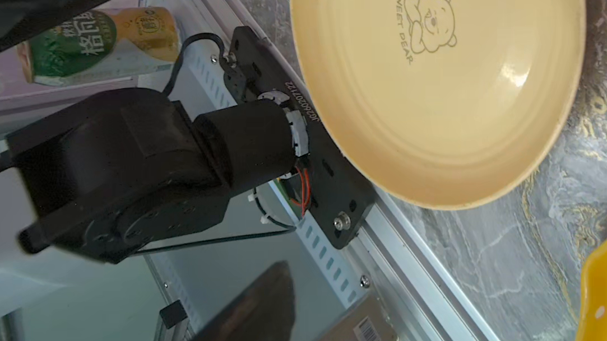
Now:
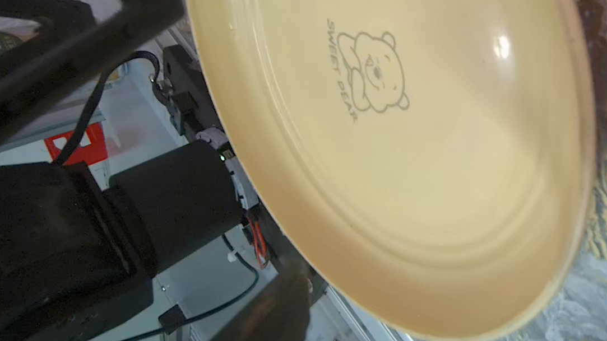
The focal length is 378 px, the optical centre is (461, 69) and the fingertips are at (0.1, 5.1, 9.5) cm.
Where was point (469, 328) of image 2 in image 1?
[496, 189]
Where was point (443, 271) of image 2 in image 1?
[472, 168]
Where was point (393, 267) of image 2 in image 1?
[431, 174]
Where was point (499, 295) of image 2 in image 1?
[517, 163]
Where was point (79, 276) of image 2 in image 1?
[191, 169]
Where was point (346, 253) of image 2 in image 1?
[393, 168]
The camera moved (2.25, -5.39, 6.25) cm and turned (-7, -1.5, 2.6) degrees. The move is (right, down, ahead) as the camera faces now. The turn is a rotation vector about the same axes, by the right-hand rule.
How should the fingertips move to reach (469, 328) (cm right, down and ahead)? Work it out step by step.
Same point in image 1: (496, 189)
Lens distortion: small
With the camera's turn undone = (496, 189) rotated by (7, 1.5, -2.6) degrees = (509, 138)
Shift in y = 138 - 328 = -190 px
Pixels from centre = 138 - 69 = 69 px
Depth = (focal length * move down - pixels from centre * move ahead) / shift = (378 * (-5.39) - 69 * 6.25) / (-190) = (-2037.42 - 431.25) / (-190) = -2468.67 / (-190) = 13.0 cm
Right of the camera ≈ 0.3 cm
Down from the camera ≈ 8.3 cm
From the fingertips = (right, down, depth) - fingertips = (0.3, 8.3, 13.0) - (0.1, 5.1, 9.5) = (0.2, 3.2, 3.5) cm
If I closed now, would that point be between the fingertips? no
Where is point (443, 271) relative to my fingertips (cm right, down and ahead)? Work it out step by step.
Same point in image 1: (472, 168)
Lens distortion: small
With the camera's turn undone = (472, 168) rotated by (7, 1.5, -2.6) degrees = (485, 119)
Shift in y = 119 - 271 = -152 px
Pixels from centre = 119 - 69 = 50 px
Depth = (focal length * move down - pixels from centre * move ahead) / shift = (378 * (-5.39) - 50 * 6.25) / (-152) = (-2037.42 - 312.5) / (-152) = -2349.92 / (-152) = 15.5 cm
Right of the camera ≈ -0.8 cm
Down from the camera ≈ 7.7 cm
From the fingertips = (right, down, depth) - fingertips = (-0.8, 7.7, 15.5) - (0.1, 5.1, 9.5) = (-0.9, 2.6, 6.0) cm
If I closed now, would that point be between the fingertips? no
